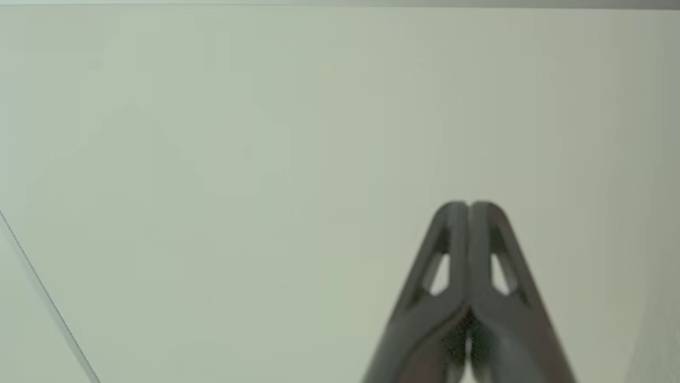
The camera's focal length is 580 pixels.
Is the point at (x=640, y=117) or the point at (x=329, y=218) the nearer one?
the point at (x=640, y=117)
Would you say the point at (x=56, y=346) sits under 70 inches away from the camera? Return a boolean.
true
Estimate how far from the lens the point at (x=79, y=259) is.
about 41.4 inches
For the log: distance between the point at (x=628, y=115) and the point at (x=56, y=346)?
about 43.5 inches
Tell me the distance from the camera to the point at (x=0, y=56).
about 32.8 inches
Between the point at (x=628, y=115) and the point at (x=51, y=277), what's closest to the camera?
the point at (x=628, y=115)
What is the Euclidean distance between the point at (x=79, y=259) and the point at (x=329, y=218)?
about 17.2 inches
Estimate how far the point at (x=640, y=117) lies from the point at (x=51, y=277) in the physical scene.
about 38.4 inches
